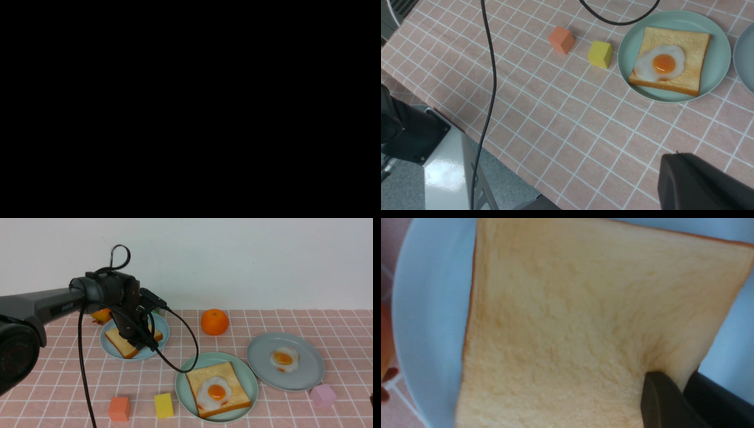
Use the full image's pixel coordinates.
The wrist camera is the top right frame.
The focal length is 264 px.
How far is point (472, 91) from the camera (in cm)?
58.6
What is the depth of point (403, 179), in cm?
146.4
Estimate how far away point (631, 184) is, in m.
0.428
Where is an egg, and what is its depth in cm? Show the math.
Location: (659, 66)
Edges: (635, 64), (684, 61)
Apparent size = sqrt((684 - 635)^2 + (64 - 61)^2) = 49 px
Real size: about 8.1 cm
Depth = focal length * real size / apparent size = 264 * 8.1 / 49 = 43.6 cm
